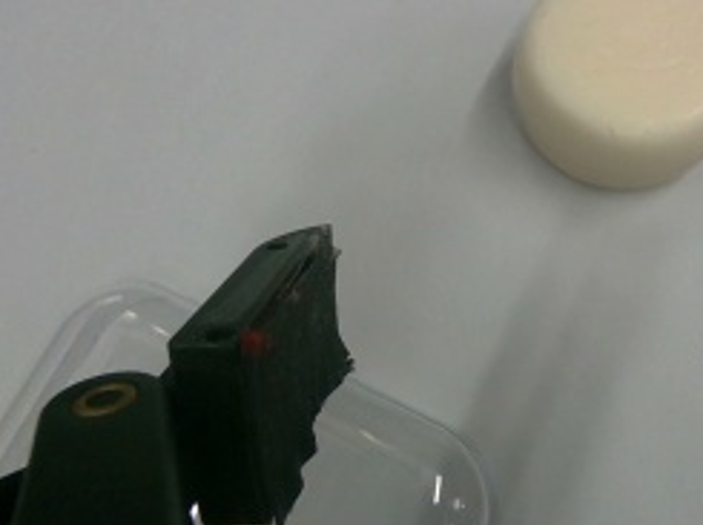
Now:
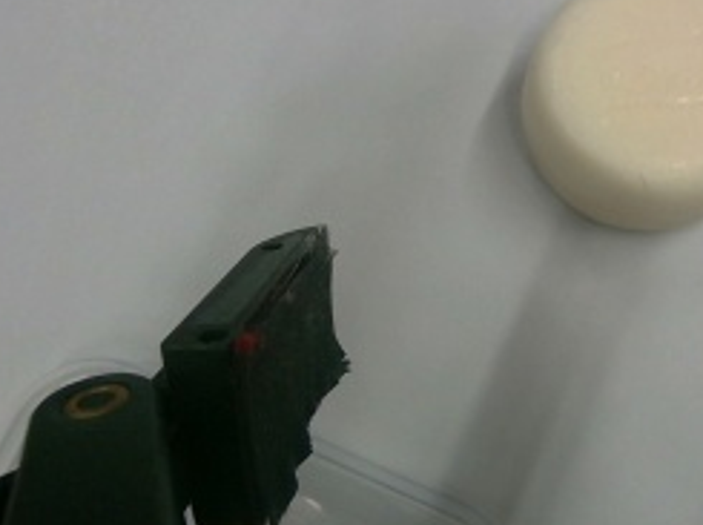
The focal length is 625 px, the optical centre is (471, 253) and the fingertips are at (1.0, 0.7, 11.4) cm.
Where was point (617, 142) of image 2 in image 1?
[592, 101]
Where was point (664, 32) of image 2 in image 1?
[635, 9]
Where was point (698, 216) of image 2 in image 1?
[668, 172]
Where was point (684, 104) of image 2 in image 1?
[651, 69]
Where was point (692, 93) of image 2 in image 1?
[659, 60]
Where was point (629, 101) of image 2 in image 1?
[604, 67]
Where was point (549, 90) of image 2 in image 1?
[534, 57]
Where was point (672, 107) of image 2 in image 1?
[642, 72]
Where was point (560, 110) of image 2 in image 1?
[543, 73]
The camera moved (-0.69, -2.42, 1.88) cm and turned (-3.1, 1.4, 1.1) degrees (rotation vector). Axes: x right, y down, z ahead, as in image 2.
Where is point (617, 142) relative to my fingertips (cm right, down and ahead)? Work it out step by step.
Same point in image 1: (592, 101)
Lens distortion: small
With the camera's turn undone = (592, 101) rotated by (3.1, -1.4, -1.1) degrees = (575, 63)
Parallax in y = 63 - 142 = -79 px
Pixels from centre = 63 - 253 = -190 px
Depth = (focal length * move down - pixels from centre * move ahead) / parallax = (625 * (-2.42) - (-190) * 1.88) / (-79) = (-1512.5 - (-357.2)) / (-79) = -1155.3 / (-79) = 14.6 cm
Right of the camera = (x - centre x) * depth / focal length = (617 - 471) * 14.6 / 625 = 3.4 cm
Down from the camera = (y - centre y) * depth / focal length = (142 - 253) * 14.6 / 625 = -2.6 cm
From the fingertips = (right, down, depth) - fingertips = (3.4, -2.6, 14.6) - (1.0, 0.7, 11.4) = (2.4, -3.3, 3.2) cm
Between the fingers? no
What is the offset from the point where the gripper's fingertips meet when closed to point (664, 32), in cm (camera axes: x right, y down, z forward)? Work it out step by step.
Same point in image 1: (635, 9)
Lens distortion: small
With the camera's turn undone = (635, 9) rotated by (3.1, -1.4, -1.1) degrees = (617, -32)
Parallax in y = -32 - 32 = -64 px
Pixels from centre = -32 - 253 = -285 px
Depth = (focal length * move down - pixels from centre * move ahead) / parallax = (625 * (-2.42) - (-285) * 1.88) / (-64) = (-1512.5 - (-535.8)) / (-64) = -976.7 / (-64) = 15.3 cm
Right of the camera = (x - centre x) * depth / focal length = (664 - 471) * 15.3 / 625 = 4.7 cm
Down from the camera = (y - centre y) * depth / focal length = (32 - 253) * 15.3 / 625 = -5.4 cm
From the fingertips = (right, down, depth) - fingertips = (4.7, -5.4, 15.3) - (1.0, 0.7, 11.4) = (3.7, -6.1, 3.9) cm
Between the fingers? no
